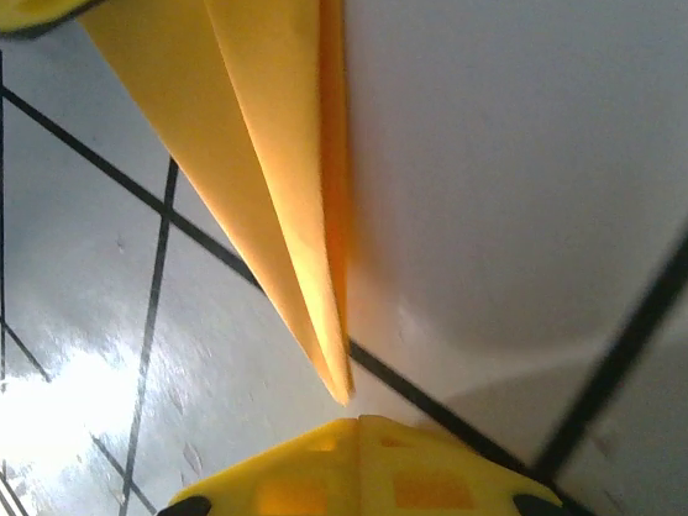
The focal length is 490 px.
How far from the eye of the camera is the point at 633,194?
0.061 meters

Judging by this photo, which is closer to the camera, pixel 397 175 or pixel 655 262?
pixel 655 262

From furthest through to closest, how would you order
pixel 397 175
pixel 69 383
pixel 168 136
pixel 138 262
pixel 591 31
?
pixel 69 383, pixel 138 262, pixel 168 136, pixel 397 175, pixel 591 31

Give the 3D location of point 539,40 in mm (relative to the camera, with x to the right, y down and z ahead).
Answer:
(26, -29, 65)

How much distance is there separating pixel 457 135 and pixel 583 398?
43 millimetres

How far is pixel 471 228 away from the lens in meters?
0.075

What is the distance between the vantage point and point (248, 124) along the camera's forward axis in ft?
0.305

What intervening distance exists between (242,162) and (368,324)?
1.67 inches

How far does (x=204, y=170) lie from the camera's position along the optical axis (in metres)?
0.109

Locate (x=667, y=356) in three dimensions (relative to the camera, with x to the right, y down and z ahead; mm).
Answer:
(42, 13, 62)

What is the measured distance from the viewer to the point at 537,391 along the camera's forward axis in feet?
0.240

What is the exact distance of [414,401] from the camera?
0.087 metres

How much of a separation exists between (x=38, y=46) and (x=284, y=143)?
0.360 feet

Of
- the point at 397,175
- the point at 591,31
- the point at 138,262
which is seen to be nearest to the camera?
the point at 591,31

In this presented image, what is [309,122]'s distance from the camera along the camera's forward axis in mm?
85

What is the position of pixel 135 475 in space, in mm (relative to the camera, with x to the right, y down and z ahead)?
(-69, 72, 160)

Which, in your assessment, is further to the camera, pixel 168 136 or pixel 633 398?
pixel 168 136

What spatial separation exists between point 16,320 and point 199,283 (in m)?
0.130

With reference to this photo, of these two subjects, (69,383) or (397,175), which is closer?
(397,175)

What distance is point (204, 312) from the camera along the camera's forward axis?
0.395ft

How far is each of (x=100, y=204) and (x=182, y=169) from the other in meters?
0.044

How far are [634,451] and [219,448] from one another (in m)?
0.097

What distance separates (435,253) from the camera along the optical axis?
0.079 metres
